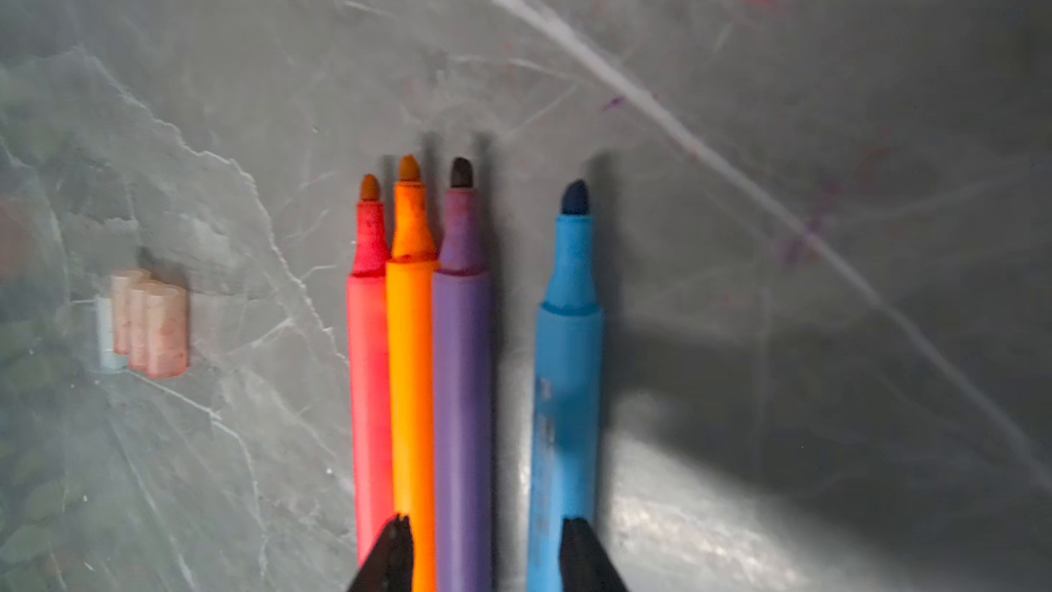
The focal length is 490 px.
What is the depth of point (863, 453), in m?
0.091
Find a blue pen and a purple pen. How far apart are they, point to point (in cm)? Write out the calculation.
Blue pen: pixel (568, 314), depth: about 10.4 cm
Purple pen: pixel (461, 278), depth: about 11.7 cm
Difference in the image plane: about 2.4 cm
Depth difference = 11.7 - 10.4 = 1.3 cm
Straight-line distance = sqrt(difference in the image plane^2 + depth difference^2) = sqrt(2.4^2 + 1.3^2) = 2.7 cm
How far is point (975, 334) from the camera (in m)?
0.081
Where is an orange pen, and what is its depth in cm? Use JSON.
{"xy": [414, 264], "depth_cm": 12.7}
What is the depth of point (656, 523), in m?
0.114
